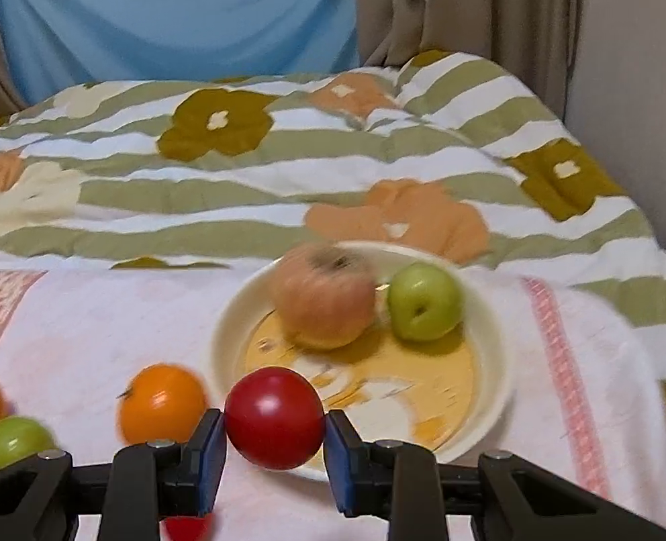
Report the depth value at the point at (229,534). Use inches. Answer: 9.8 in
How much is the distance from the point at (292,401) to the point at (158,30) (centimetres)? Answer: 154.8 cm
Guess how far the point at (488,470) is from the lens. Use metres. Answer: 0.089 m
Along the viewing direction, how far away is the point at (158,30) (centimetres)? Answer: 136.2 cm
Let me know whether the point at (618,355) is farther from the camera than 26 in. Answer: no
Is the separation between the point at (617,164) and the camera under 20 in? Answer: no
